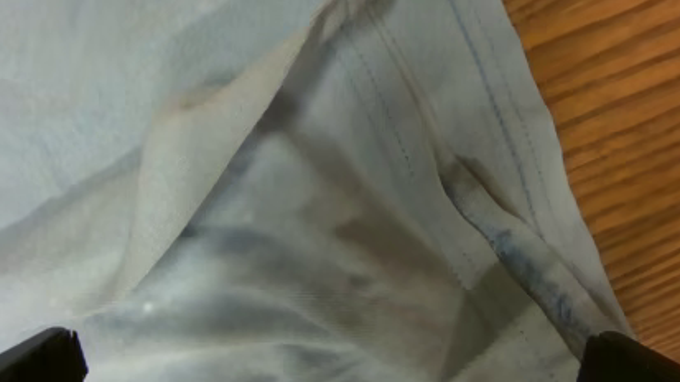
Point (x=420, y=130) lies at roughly 17.7 centimetres from the camera.
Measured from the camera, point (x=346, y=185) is 18.1 centimetres away.
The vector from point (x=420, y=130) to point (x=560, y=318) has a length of 8.0 centimetres.
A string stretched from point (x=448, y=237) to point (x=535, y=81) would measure 5.9 centimetres.
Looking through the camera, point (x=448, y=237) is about 18.4 centimetres away.
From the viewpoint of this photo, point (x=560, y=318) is 18.4 centimetres away.
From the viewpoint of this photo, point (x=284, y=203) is 18.2 centimetres away.
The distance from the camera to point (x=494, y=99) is 17.3 centimetres.
